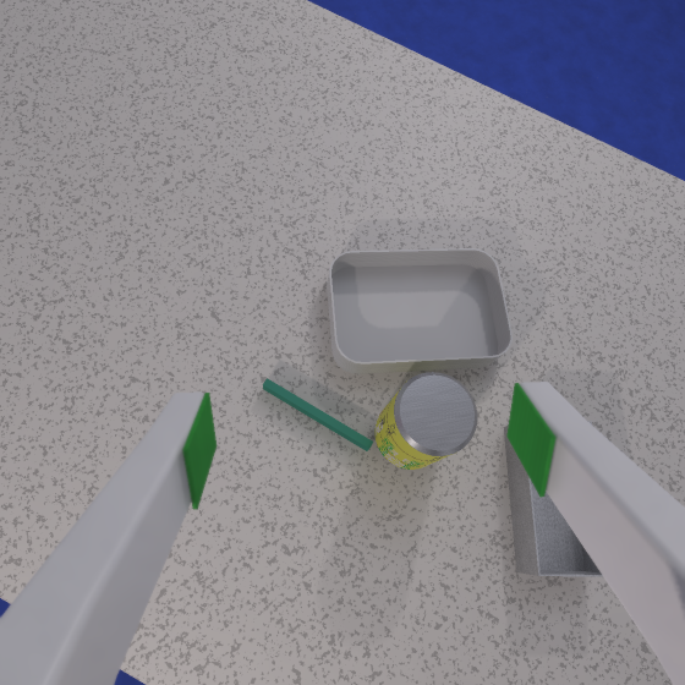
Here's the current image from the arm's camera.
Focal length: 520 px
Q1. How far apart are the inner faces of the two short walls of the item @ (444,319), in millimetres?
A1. 189mm

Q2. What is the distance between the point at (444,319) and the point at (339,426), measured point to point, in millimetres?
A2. 179mm

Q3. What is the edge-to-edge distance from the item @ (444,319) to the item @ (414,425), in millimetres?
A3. 32mm

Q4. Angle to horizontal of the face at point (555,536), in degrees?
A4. 0°

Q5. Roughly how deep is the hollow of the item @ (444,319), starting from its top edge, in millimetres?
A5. 35mm

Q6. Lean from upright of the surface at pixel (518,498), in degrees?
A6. 0°

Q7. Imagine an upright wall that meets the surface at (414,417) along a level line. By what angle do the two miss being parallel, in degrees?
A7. 90°

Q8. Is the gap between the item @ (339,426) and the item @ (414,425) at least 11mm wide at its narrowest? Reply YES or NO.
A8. NO

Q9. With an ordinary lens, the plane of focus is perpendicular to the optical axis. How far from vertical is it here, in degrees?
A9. 69°

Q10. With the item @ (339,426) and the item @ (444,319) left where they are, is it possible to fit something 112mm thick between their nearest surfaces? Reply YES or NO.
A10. NO

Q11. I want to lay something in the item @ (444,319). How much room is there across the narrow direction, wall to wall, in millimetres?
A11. 127mm

